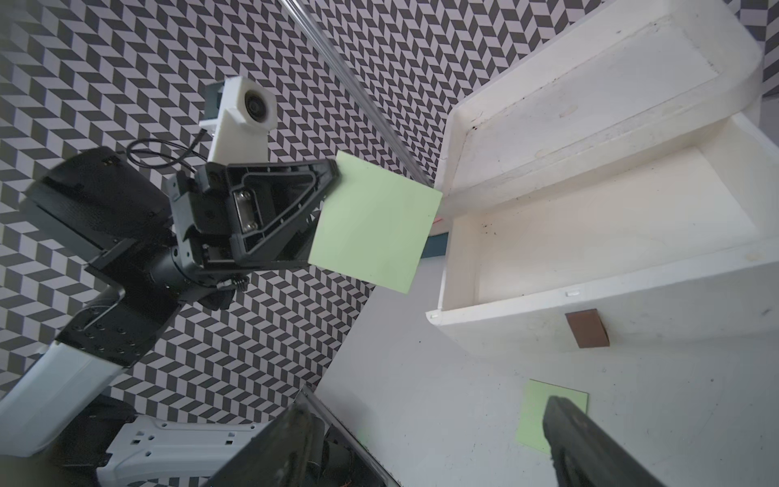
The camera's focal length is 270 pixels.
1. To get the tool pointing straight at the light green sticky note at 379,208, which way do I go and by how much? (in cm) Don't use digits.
left by two centimetres; up by three centimetres
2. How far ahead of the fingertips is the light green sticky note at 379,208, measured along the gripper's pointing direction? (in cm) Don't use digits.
twelve centimetres
